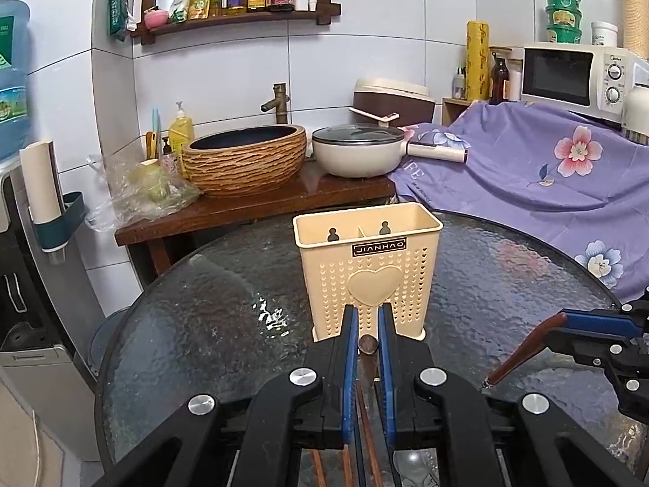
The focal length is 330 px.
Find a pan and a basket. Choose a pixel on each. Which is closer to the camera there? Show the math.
Pan: at (351, 149), depth ≈ 87.9 cm
Basket: at (369, 256), depth ≈ 31.2 cm
Compare the depths: 31.2 < 87.9
Answer: basket
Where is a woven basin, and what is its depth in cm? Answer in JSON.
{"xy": [240, 161], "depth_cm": 77.5}
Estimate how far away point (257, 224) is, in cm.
70.1
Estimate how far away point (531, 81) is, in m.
1.048
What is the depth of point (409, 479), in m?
0.222
